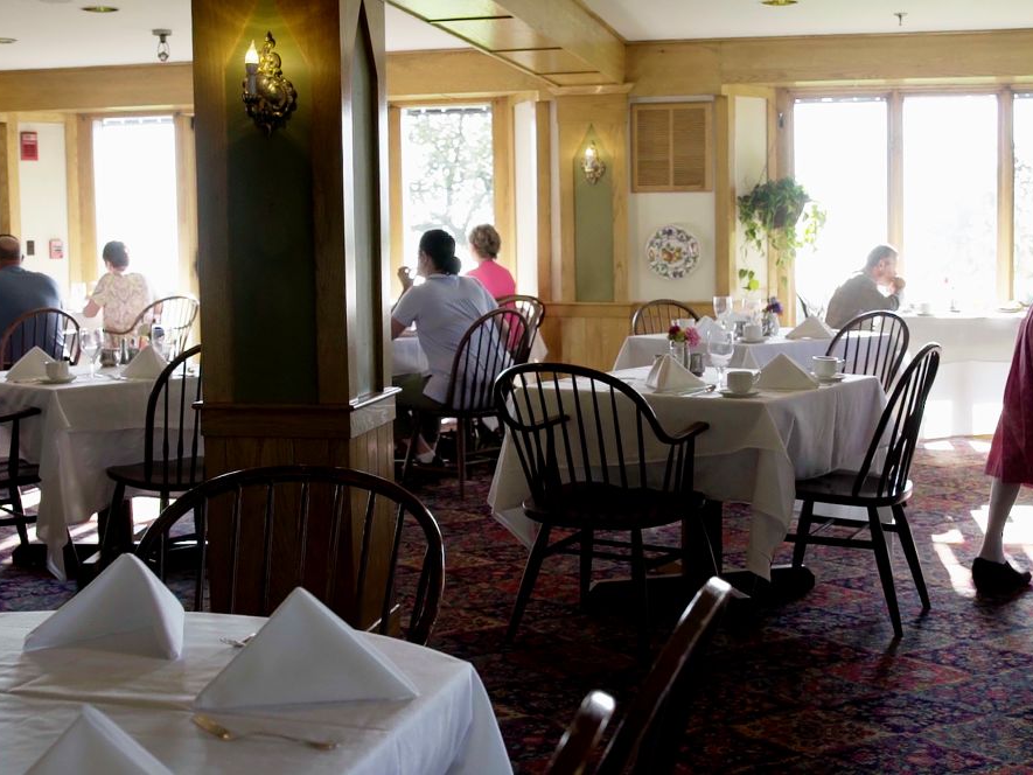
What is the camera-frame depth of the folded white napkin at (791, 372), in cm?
425.0
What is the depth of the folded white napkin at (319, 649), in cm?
144.1
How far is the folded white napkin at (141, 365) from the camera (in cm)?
483.6
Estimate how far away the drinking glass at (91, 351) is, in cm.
524.2
